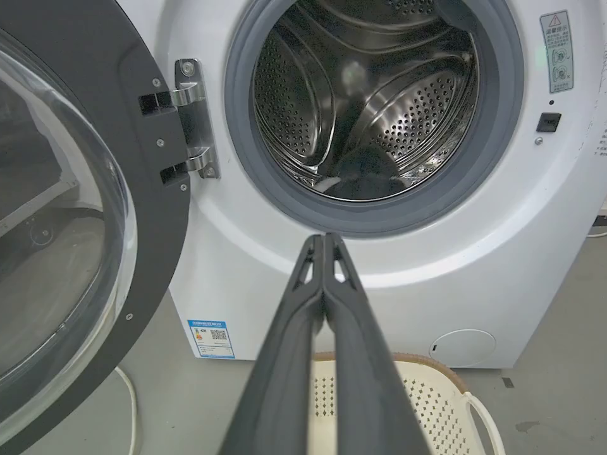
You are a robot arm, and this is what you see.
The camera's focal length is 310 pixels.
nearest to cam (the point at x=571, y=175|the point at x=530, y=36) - The point at x=530, y=36.
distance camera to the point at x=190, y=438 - 20.9 in.
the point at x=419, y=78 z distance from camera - 25.5 in.
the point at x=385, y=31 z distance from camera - 23.8 in.
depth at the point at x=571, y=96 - 12.4 in.
